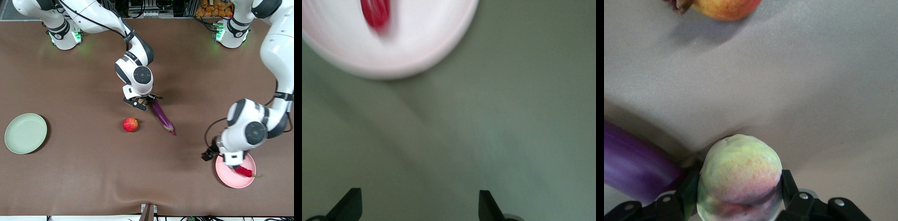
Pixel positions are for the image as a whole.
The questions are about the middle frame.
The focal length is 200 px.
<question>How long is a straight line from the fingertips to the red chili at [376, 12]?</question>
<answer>175 millimeters</answer>
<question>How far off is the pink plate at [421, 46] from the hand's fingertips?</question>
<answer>155 millimeters</answer>
